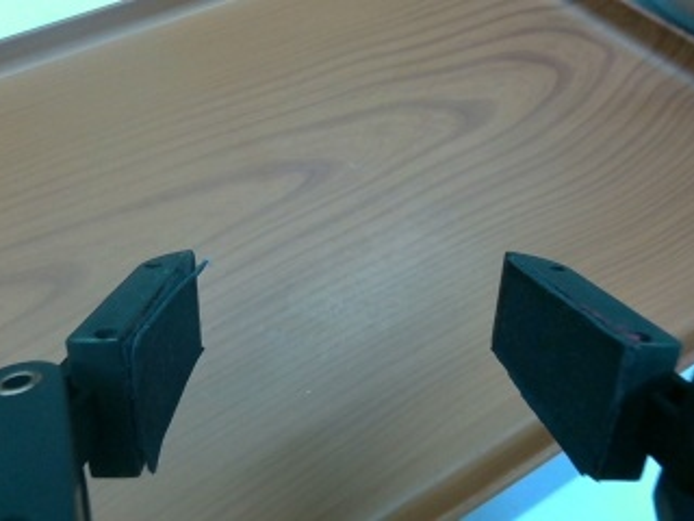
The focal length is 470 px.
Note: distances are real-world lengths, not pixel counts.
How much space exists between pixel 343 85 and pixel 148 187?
0.319ft

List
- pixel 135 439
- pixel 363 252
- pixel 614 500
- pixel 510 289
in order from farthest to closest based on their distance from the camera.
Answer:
pixel 363 252
pixel 614 500
pixel 510 289
pixel 135 439

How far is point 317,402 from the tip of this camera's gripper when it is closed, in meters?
0.044

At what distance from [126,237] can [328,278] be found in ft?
0.249

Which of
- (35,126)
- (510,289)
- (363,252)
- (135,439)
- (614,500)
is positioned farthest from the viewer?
(35,126)

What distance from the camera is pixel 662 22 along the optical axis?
0.219 metres

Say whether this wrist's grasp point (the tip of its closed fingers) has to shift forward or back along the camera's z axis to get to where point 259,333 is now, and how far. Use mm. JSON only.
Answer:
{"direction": "forward", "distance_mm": 35}

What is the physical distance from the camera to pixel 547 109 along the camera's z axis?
8.12 inches

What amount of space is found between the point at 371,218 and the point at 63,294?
0.111 m

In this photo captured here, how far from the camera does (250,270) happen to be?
0.525ft

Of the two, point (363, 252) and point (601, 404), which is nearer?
point (601, 404)

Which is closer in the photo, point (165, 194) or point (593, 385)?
point (593, 385)

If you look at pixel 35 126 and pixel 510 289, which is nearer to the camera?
pixel 510 289

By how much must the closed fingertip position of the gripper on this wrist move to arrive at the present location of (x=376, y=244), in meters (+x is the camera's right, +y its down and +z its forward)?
(0.010, -0.012, 0.054)

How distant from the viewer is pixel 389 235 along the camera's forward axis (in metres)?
0.169

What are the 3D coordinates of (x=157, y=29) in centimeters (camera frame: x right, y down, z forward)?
(-9.8, -11.9, 23.2)

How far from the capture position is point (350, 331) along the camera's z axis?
15.0 centimetres

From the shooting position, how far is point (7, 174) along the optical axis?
7.05 inches

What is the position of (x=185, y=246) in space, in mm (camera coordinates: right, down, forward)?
(-58, -5, 164)

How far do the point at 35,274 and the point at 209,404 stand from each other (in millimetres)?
82

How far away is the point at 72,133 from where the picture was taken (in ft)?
0.630

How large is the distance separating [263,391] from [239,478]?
24 millimetres

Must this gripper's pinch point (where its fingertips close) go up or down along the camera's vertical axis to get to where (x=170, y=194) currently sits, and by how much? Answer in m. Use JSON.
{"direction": "up", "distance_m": 0.032}

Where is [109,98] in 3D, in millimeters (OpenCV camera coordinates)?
(-109, -74, 204)

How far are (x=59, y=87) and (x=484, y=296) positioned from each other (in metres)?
0.208

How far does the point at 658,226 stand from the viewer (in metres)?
0.176

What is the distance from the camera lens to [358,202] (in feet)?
0.580
